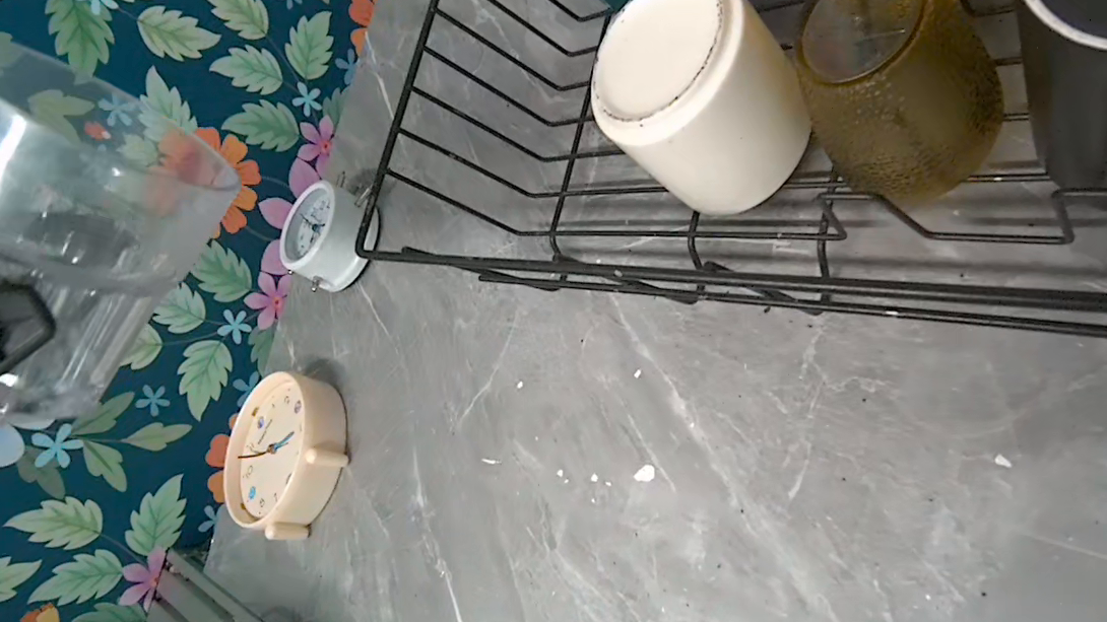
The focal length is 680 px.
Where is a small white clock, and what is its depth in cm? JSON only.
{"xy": [319, 236], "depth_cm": 59.7}
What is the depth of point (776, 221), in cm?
37.2
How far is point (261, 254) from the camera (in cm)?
75.3
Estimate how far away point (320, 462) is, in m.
0.541
